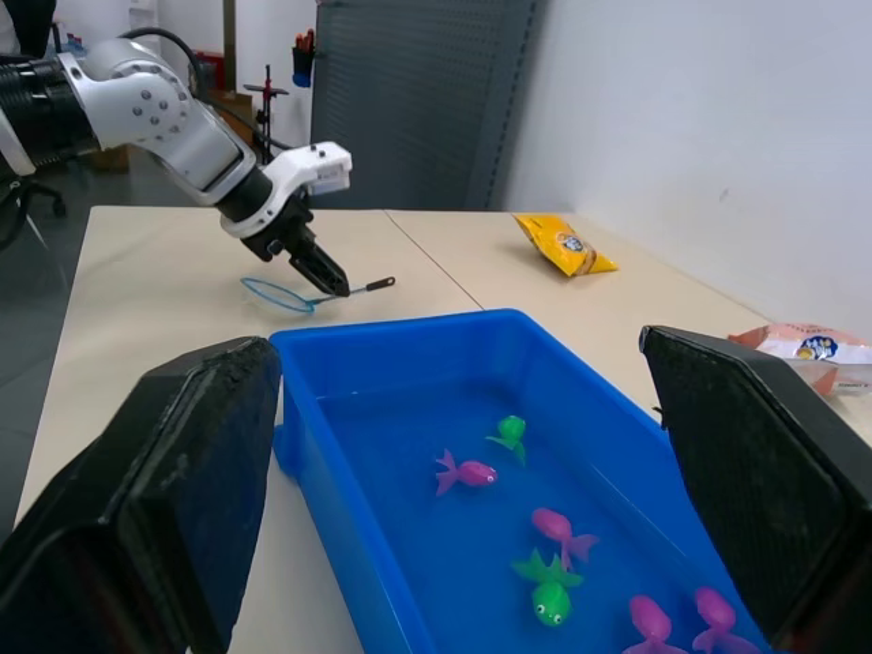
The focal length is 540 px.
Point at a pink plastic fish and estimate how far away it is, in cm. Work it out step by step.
Position in the image: (473, 473)
Opposite edges: (443, 472), (495, 472)
Apparent size = 495 - 443 = 52 px
Real size ≈ 3.2 cm
Distance = focal length × real size / apparent size = 540 × 3.2 / 52 = 33.2 cm
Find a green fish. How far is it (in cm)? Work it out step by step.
Position in the image: (552, 605)
Opposite edges: (535, 549), (568, 615)
Apparent size = √((568 - 535)² + (615 - 549)²) = 74 px
Real size ≈ 3.8 cm
Distance = focal length × real size / apparent size = 540 × 3.8 / 74 = 27.7 cm
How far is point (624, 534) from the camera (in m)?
0.298
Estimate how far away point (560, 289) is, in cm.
68.0
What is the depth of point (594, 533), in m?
0.302
